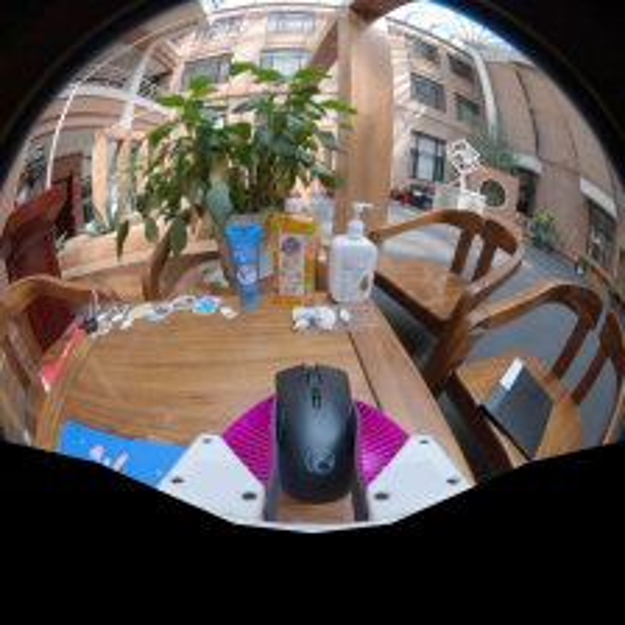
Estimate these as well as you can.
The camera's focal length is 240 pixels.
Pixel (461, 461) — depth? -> about 205 mm
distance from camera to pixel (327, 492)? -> about 111 mm
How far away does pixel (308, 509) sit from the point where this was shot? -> about 178 mm
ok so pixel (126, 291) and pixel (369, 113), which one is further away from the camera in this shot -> pixel (126, 291)
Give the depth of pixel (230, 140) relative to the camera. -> about 669 mm
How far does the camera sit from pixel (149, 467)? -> about 183 mm
